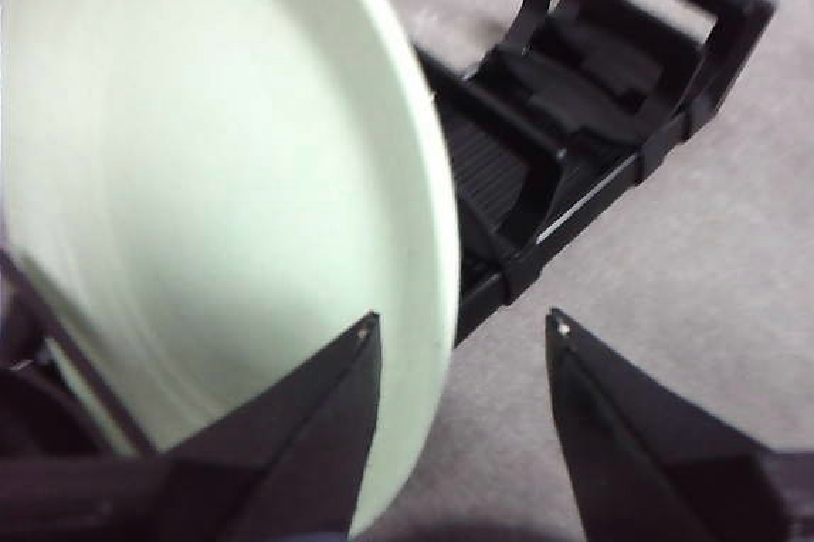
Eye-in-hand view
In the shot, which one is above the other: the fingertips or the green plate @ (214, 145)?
The green plate @ (214, 145).
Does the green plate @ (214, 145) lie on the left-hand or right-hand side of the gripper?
left
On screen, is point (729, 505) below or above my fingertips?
Below.
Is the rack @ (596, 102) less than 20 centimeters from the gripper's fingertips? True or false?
False.
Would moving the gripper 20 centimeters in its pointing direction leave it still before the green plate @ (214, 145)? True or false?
False.
